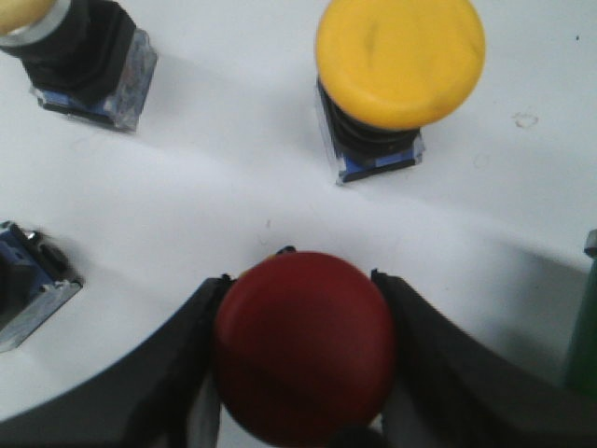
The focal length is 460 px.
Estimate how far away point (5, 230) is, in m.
0.151
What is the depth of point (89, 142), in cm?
17.7
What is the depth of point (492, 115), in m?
0.177
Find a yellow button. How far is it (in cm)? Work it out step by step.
Location: (401, 61)
Opposite edges: (317, 64), (482, 64)
Apparent size = 482 - 317 = 165 px
Actual size ~ 3.7 cm
Depth = focal length * actual size / apparent size = 460 * 3.7 / 165 = 10.3 cm
